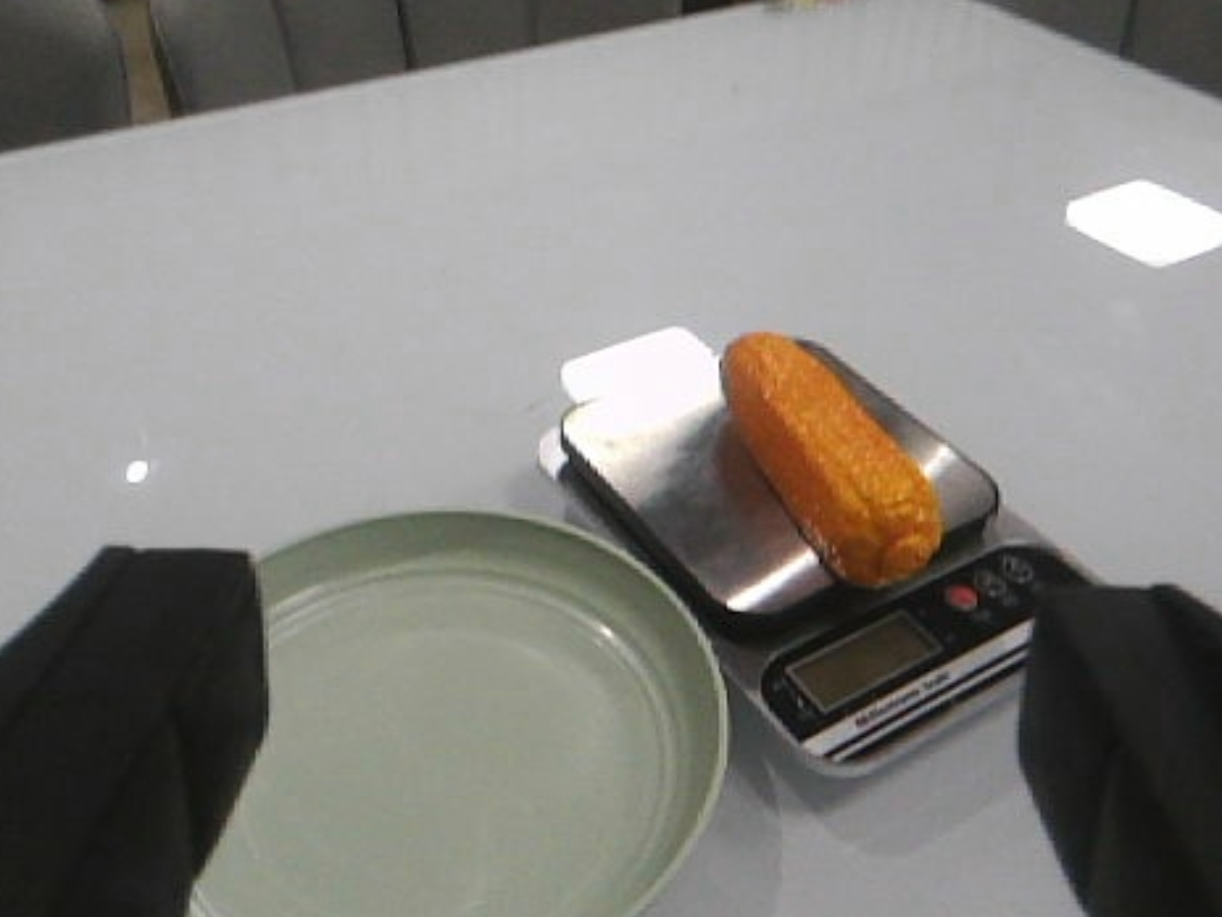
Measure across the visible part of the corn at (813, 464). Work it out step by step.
Real size ≈ 4.4 cm
Edges: (777, 491), (874, 419)
Apparent size = sqrt((874 - 777)^2 + (491 - 419)^2) = 121 px
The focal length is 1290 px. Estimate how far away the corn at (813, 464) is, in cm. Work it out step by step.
Distance from the camera = focal length * real size / apparent size = 1290 * 4.4 / 121 = 46.9 cm
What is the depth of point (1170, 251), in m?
0.75
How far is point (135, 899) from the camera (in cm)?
8.1
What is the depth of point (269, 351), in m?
0.63
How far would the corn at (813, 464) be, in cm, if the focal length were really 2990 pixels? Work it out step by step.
Distance from the camera = focal length * real size / apparent size = 2990 * 4.4 / 121 = 108.7 cm
